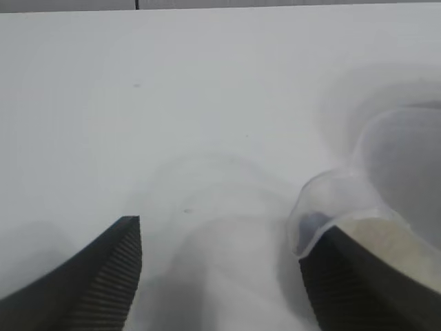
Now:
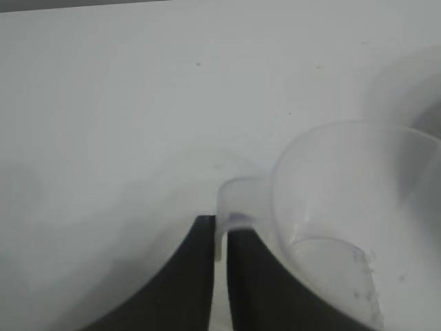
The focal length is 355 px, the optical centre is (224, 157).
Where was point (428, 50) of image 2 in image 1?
[364, 76]
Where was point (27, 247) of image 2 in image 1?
out of view
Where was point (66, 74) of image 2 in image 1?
out of view
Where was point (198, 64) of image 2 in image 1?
[137, 87]
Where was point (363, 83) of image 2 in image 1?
[316, 107]
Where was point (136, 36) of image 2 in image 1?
[52, 53]
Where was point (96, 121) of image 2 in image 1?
[12, 160]
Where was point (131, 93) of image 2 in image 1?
[58, 122]
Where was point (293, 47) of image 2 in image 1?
[240, 70]
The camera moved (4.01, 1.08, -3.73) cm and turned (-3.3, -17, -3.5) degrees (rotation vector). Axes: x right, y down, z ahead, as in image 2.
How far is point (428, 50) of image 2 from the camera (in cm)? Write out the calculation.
Match in image 1: (364, 76)
Lens distortion: small
Without the rotation = (364, 76) rotated by (3.3, 17, 3.5) degrees = (517, 50)
Disparity in x = 517 - 428 = 89 px
Pixels from centre = 517 - 224 = 293 px
Depth = (focal length * move right - pixels from centre * move ahead) / disparity = (355 * 4.01 - 293 * (-3.73)) / 89 = (1423.55 - (-1092.89)) / 89 = 2516.44 / 89 = 28.3 cm
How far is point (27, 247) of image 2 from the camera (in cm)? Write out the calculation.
Match in image 1: out of view, so can't triangulate
Estimated depth ≈ 19.9 cm
